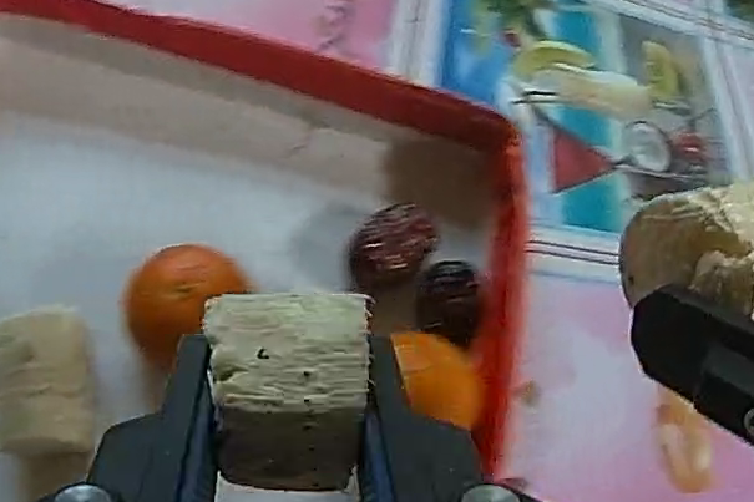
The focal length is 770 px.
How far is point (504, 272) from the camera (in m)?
0.214
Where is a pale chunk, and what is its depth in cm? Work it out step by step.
Position in the image: (289, 378)
Edges: (213, 393), (368, 393)
Apparent size = 368 - 213 = 155 px
True size ≈ 2.2 cm
Depth = focal length · true size / apparent size = 770 · 2.2 / 155 = 10.9 cm
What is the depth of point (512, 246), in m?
0.212
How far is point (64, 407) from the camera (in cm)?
17.3
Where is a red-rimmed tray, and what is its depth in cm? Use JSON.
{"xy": [171, 41], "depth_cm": 25.1}
